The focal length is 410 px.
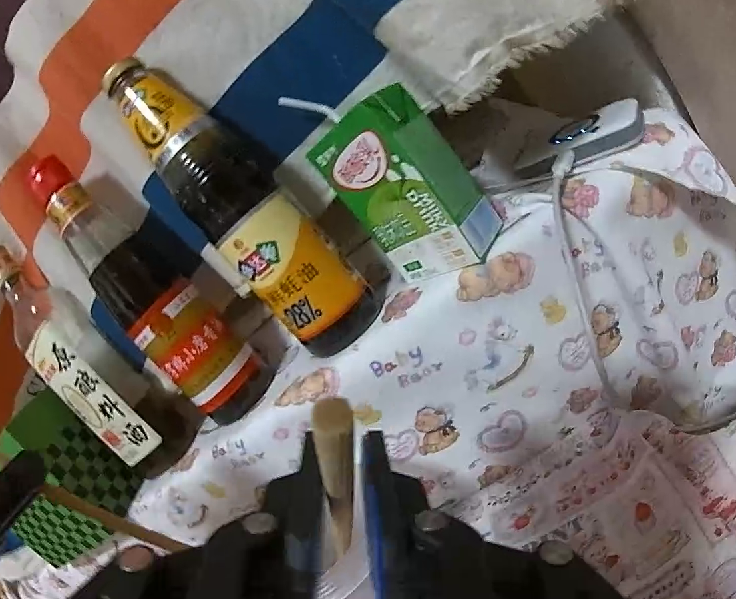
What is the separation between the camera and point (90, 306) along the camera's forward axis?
0.279 meters

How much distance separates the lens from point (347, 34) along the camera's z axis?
0.226 metres

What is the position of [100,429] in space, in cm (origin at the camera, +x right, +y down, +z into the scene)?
(-22.7, 10.6, 27.9)

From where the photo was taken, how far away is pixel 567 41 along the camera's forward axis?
0.152 m

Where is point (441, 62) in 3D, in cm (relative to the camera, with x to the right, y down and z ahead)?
(3.3, -10.3, 15.4)

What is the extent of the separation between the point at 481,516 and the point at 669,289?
0.667ft

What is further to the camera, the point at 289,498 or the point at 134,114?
the point at 134,114

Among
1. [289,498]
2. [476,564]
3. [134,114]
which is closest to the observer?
[476,564]

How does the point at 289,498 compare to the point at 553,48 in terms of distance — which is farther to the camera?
the point at 553,48

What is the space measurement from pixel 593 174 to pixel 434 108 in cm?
10.0

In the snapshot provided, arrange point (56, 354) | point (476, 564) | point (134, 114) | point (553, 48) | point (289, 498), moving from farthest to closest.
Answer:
point (56, 354)
point (134, 114)
point (553, 48)
point (289, 498)
point (476, 564)

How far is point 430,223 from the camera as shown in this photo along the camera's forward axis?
8.72 inches

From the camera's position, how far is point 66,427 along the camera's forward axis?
0.275 meters

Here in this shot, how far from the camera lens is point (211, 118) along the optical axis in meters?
0.223

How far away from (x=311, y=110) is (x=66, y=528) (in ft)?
1.334

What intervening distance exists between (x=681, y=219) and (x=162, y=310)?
356 mm

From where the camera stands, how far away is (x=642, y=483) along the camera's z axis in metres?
0.175

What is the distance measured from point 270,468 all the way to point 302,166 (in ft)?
0.685

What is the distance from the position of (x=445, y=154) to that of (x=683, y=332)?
0.209 metres

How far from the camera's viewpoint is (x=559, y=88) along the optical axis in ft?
0.908

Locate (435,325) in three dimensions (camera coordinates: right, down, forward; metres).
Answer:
(0.038, 0.014, 0.226)

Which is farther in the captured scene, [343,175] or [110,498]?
[110,498]

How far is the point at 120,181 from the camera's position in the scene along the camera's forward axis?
0.252 m
